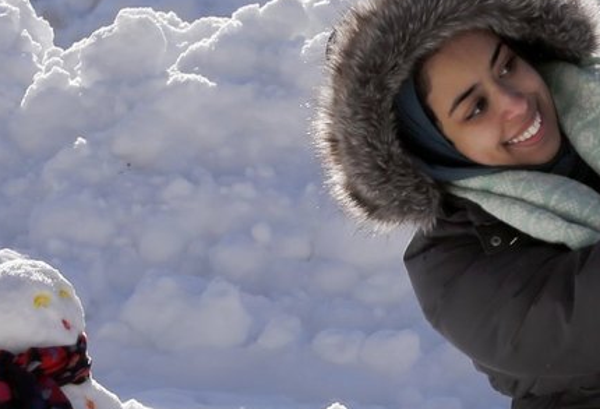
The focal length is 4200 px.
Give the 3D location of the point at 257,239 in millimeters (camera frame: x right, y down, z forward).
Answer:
(-127, 104, 12534)

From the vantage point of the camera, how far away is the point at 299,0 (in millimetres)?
13607

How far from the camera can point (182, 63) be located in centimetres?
1346

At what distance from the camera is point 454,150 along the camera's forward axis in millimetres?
6980

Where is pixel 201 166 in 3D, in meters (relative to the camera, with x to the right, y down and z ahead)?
(-0.31, -0.12, 13.06)

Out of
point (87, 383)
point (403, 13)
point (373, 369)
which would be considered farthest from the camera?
point (373, 369)

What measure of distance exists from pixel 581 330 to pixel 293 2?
728 centimetres

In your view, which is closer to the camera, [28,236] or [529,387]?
[529,387]

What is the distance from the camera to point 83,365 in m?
8.25

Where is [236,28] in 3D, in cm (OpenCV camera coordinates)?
(-20, -57, 1356)

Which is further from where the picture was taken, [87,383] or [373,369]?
[373,369]

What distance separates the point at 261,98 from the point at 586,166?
20.2ft

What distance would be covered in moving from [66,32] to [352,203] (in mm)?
13404

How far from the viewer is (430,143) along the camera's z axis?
23.0 ft

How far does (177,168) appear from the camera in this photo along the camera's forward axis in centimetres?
1307

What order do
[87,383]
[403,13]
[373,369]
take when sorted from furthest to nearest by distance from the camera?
[373,369] > [87,383] > [403,13]

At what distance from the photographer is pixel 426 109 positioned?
7.06m

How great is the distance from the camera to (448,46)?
23.0 feet

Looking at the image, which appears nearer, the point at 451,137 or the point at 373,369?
the point at 451,137

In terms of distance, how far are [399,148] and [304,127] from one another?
6162 mm

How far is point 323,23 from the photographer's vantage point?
13.7m

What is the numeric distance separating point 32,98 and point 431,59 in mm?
6532

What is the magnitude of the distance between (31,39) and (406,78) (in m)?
7.18
